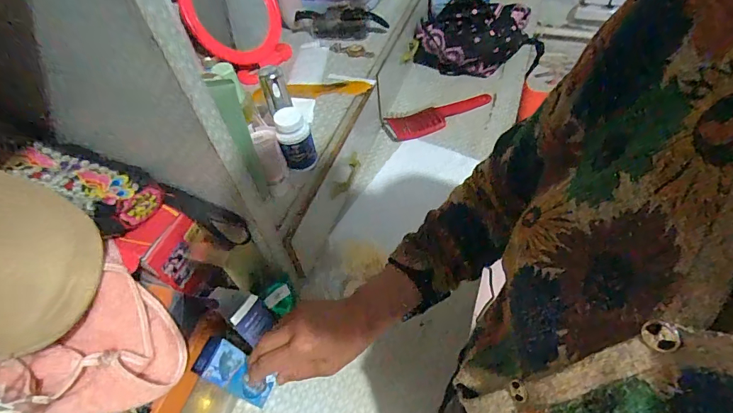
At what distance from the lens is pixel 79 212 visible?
39.8 cm

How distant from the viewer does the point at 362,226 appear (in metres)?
0.790

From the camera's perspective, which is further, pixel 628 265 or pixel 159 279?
pixel 159 279

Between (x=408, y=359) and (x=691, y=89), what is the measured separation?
0.457m

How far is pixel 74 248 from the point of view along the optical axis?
39.8 centimetres

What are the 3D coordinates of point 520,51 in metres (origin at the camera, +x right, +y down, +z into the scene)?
(0.376, -0.375, 0.986)

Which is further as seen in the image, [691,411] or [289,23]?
[289,23]

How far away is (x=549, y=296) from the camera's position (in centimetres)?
24.5

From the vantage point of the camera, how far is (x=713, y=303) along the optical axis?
15.8 centimetres

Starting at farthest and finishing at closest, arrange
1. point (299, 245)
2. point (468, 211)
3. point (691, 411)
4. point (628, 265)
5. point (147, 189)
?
point (299, 245) → point (147, 189) → point (468, 211) → point (628, 265) → point (691, 411)

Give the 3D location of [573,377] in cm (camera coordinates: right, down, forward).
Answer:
(10.9, 9.0, 20.7)

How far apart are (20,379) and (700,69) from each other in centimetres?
56.4

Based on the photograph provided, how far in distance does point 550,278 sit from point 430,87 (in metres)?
0.773

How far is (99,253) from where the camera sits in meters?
0.408

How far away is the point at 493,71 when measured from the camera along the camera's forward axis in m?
0.964

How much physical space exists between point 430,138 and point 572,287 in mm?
656

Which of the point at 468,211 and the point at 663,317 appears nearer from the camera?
the point at 663,317

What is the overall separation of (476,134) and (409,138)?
0.465 feet

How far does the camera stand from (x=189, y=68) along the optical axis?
341 mm

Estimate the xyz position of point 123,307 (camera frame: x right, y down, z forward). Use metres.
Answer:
(-0.257, 0.108, 0.429)

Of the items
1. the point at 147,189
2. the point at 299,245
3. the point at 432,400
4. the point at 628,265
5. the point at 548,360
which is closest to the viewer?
the point at 628,265

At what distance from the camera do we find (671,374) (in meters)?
0.169

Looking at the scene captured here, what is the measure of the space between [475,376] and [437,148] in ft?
1.973
